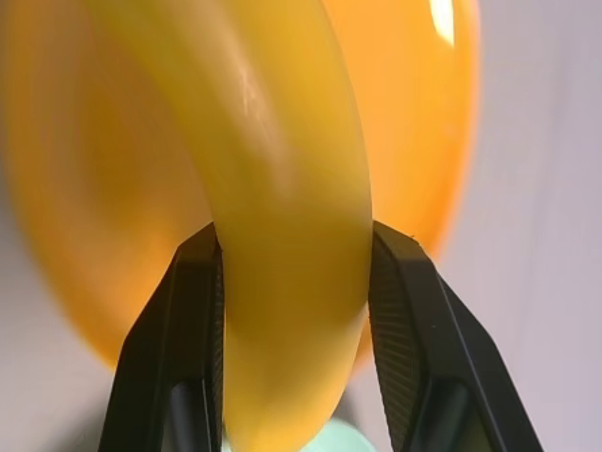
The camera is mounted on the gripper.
Question: Can you tell if the spot at pixel (210, 314) is closer to the camera than the spot at pixel (76, 386)?
Answer: yes

Question: Estimate depth: the banana at (260, 129). In inches, please.
Answer: 3.6 in

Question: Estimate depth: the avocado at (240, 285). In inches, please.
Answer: no avocado visible

